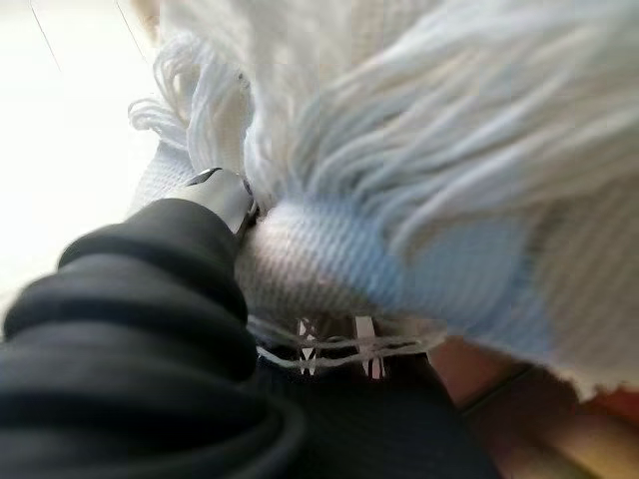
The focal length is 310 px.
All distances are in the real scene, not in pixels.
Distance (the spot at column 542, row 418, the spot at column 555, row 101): 106 centimeters
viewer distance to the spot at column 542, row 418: 78 centimeters
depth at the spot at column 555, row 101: 6 centimeters
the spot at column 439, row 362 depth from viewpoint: 95 centimeters
